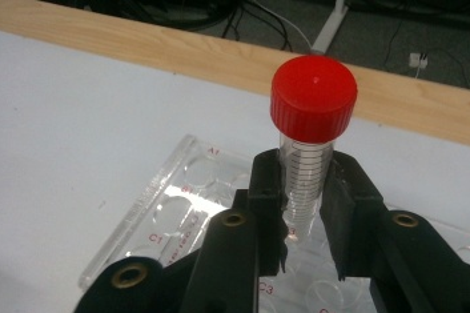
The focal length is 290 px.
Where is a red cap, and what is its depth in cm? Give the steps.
Position in the image: (314, 84)
Edges: (311, 141), (316, 56)
Size in the image = √((316 - 311)² + (141 - 56)²) = 85 px
Actual size ≈ 1.8 cm
Distance from the camera = focal length × actual size / size in the image = 290 × 1.8 / 85 = 6.1 cm
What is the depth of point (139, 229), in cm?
19.4
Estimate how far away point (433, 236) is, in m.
0.07
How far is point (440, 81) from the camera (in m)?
1.18
